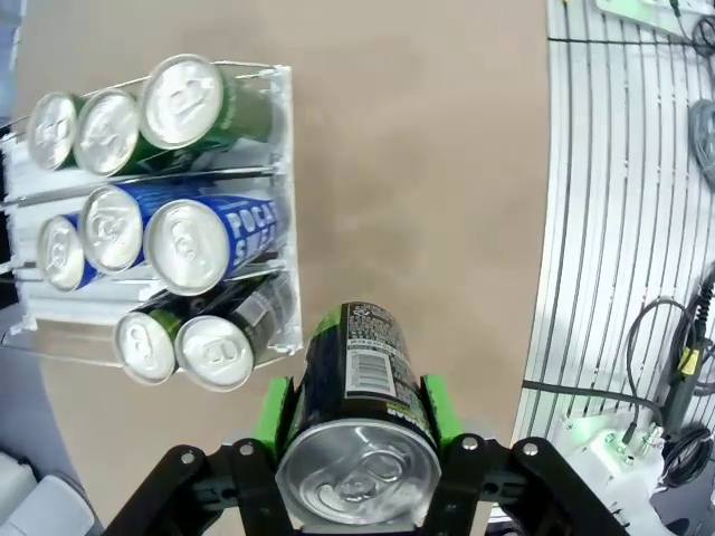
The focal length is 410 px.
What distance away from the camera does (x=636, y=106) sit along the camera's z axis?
0.408m

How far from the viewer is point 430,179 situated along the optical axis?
12.78 inches

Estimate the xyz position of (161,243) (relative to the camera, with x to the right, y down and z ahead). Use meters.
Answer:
(-0.109, -0.014, 0.202)

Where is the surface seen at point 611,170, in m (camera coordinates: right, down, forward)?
(0.321, -0.127, 0.432)

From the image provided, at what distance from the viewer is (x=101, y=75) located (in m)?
0.313

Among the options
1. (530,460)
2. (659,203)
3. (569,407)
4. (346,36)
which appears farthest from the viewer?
(569,407)

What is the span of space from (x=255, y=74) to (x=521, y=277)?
29.1 cm

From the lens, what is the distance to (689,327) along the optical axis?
0.453 metres

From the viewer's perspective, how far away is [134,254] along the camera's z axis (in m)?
0.205

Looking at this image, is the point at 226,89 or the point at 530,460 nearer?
the point at 530,460

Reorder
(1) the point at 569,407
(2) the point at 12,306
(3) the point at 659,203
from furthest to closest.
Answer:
1. (1) the point at 569,407
2. (3) the point at 659,203
3. (2) the point at 12,306

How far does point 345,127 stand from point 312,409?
0.259 m

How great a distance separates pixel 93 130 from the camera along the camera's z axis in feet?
0.627

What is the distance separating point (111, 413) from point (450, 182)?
46.5 cm

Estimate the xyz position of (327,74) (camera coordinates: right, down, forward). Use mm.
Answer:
(-27, -164, 308)

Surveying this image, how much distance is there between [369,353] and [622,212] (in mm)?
464

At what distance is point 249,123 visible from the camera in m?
0.232

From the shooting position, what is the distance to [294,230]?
33.8cm

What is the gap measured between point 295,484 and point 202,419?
34.5cm

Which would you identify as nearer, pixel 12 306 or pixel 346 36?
pixel 346 36

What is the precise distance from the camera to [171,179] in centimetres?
26.5

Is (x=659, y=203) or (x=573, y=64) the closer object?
(x=573, y=64)

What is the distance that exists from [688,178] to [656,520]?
47.2 centimetres
